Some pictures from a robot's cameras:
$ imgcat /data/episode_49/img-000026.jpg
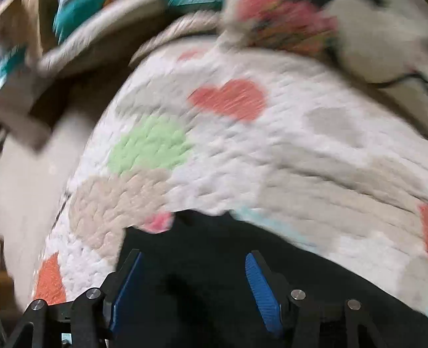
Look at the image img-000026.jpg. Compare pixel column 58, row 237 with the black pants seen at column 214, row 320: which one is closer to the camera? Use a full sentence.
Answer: Between pixel column 58, row 237 and the black pants seen at column 214, row 320, the one closer to the camera is the black pants seen at column 214, row 320.
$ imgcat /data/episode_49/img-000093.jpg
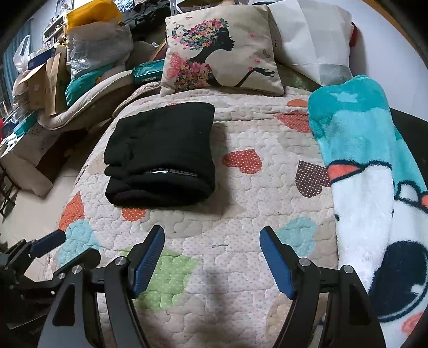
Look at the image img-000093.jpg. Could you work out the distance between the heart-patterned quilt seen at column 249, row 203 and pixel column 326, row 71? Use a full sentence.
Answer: From the heart-patterned quilt seen at column 249, row 203 to pixel column 326, row 71 it is 48.4 cm.
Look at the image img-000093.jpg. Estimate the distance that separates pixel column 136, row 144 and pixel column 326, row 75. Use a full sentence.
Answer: Pixel column 136, row 144 and pixel column 326, row 75 sit about 54.7 cm from each other.
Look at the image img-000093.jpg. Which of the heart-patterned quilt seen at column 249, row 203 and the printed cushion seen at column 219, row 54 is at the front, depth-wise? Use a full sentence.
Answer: The heart-patterned quilt seen at column 249, row 203 and the printed cushion seen at column 219, row 54 differ in depth, and the closer of them is the heart-patterned quilt.
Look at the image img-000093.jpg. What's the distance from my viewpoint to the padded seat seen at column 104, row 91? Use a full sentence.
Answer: The camera sees the padded seat seen at column 104, row 91 at a depth of 43.1 cm.
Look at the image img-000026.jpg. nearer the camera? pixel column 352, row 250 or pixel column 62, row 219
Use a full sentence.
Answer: Between pixel column 352, row 250 and pixel column 62, row 219, the one closer to the camera is pixel column 352, row 250.
